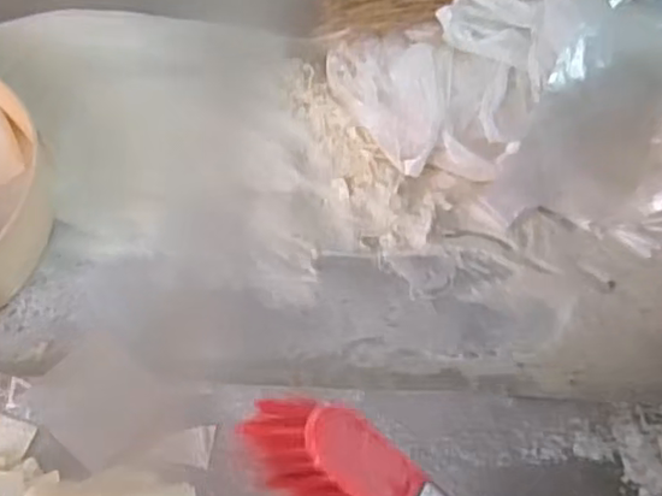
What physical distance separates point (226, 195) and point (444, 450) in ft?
1.031

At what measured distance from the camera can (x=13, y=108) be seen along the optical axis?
2.394 feet

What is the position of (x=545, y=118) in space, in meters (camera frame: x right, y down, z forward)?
(0.185, -0.113, 0.699)

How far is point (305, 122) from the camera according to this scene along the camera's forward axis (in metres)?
0.760

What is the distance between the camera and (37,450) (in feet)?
1.782

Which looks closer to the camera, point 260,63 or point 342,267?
point 342,267

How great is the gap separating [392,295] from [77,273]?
0.287m

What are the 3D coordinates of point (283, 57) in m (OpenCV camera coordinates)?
(-0.050, -0.196, 0.779)

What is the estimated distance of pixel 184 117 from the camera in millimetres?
755

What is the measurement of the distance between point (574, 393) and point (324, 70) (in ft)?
1.245

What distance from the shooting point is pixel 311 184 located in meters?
0.743

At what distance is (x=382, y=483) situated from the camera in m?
0.391

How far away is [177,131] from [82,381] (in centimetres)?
28.3

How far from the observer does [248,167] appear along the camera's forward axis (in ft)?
2.450

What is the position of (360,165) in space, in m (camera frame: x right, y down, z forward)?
(0.026, -0.080, 0.747)

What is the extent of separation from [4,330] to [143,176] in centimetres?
20.4

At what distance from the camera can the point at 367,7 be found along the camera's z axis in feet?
2.391

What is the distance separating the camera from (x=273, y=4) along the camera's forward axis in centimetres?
74.1

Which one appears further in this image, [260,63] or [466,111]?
[260,63]

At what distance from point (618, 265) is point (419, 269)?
186mm

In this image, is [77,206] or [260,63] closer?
[77,206]
